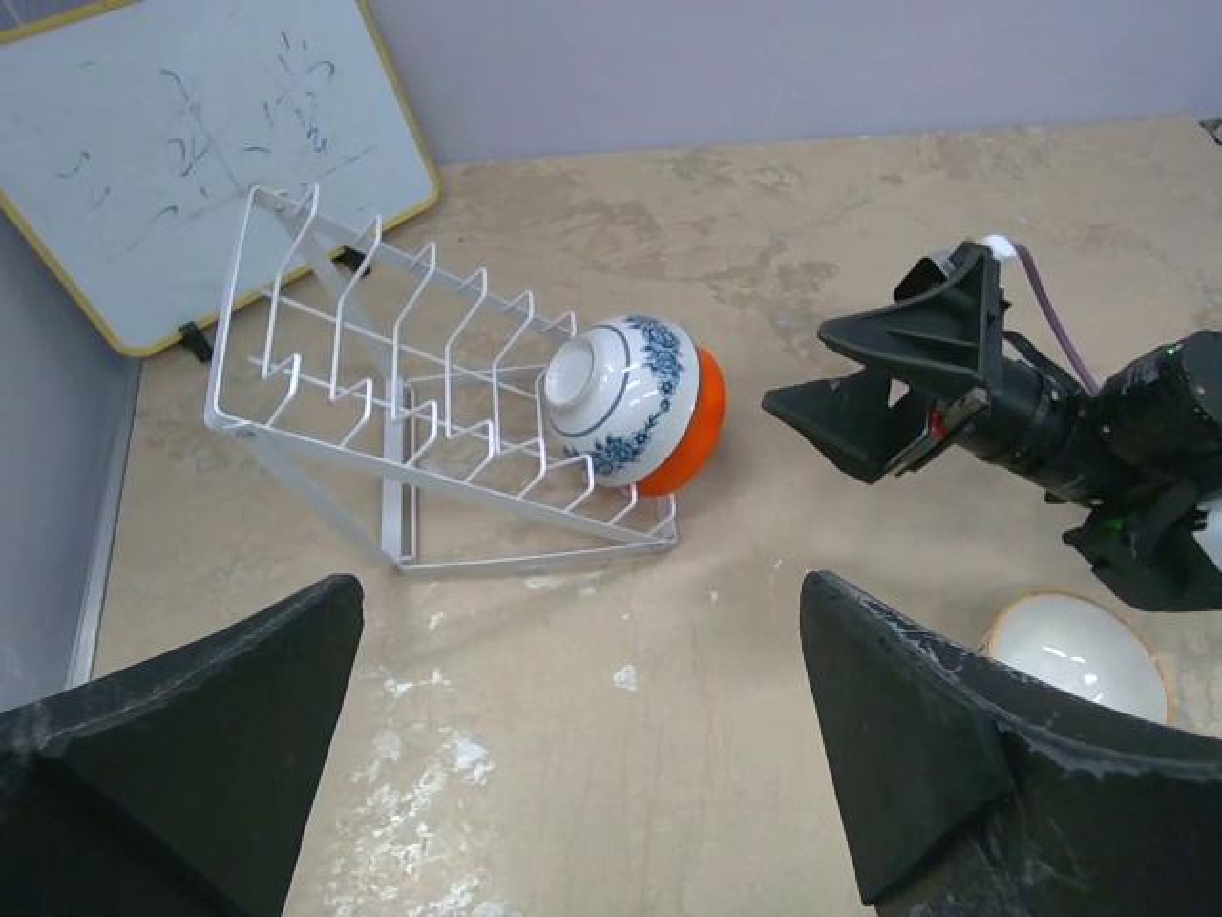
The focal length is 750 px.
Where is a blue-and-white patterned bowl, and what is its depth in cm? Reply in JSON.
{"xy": [621, 383], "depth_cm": 44.5}
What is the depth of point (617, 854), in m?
0.436
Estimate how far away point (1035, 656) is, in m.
0.491
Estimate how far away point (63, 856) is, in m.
0.070
